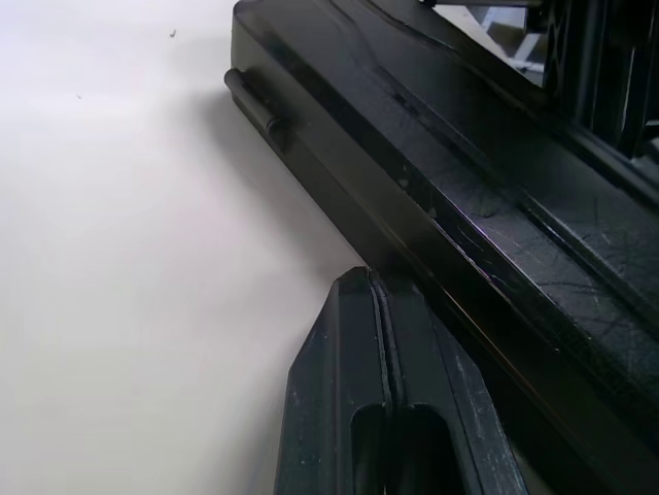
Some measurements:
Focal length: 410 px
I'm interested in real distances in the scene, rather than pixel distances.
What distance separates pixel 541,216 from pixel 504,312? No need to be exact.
around 2 centimeters
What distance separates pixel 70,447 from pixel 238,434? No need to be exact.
around 3 centimeters
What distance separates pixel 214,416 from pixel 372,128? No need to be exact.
around 7 centimeters
